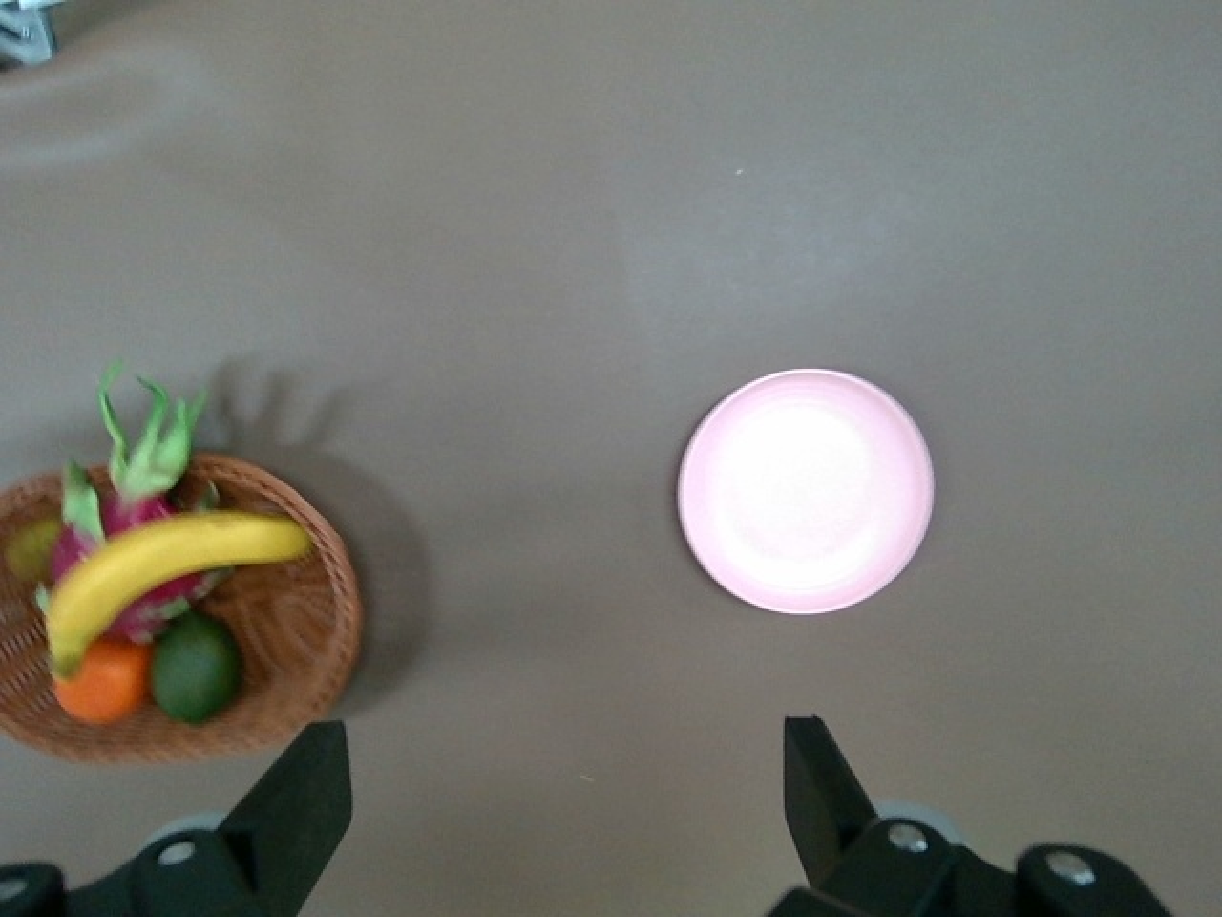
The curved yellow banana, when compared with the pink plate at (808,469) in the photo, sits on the left.
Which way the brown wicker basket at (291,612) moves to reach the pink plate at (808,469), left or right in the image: right.
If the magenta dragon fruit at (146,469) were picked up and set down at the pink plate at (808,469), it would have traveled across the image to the right.
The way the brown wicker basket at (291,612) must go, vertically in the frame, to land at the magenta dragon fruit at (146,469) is up.
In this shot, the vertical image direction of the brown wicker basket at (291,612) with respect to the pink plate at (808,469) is down.
